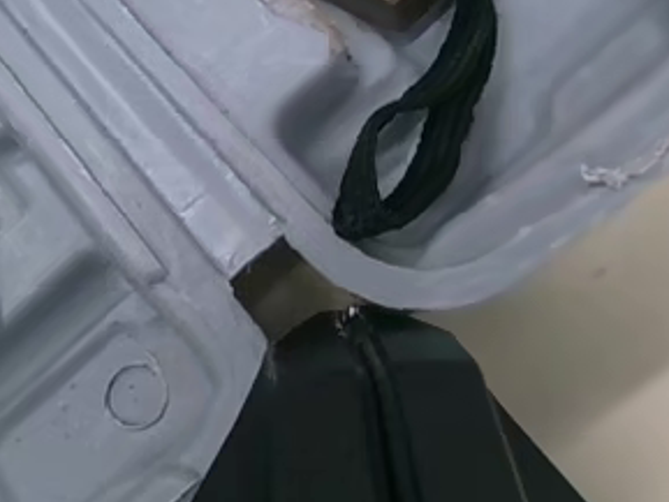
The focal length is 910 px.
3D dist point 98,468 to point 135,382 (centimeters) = 1
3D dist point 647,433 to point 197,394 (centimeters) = 5
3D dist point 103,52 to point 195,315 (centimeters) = 4
